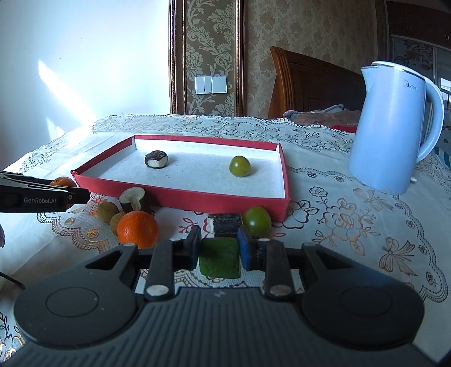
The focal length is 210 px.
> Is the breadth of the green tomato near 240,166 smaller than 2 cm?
no
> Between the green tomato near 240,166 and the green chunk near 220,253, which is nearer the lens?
green chunk
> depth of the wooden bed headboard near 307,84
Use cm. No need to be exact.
120
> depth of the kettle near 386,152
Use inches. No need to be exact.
11
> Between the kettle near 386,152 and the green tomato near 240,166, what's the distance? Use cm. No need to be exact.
26
